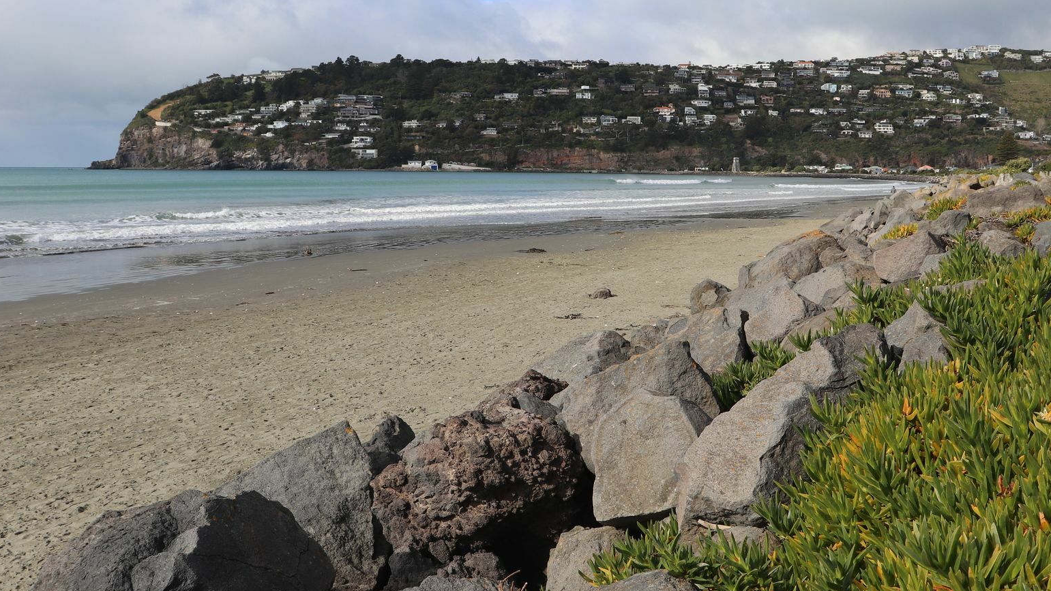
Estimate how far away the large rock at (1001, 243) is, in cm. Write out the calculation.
Edge pixels: (978, 236), (1024, 250)
Real size ≈ 40.1 cm
Size in the image = √((1024 − 978)² + (250 − 236)²) = 48 px
Focal length ≈ 800 px
Depth = focal length × real size ÷ size in the image = 800 × 40.1 ÷ 48 = 668.3 cm
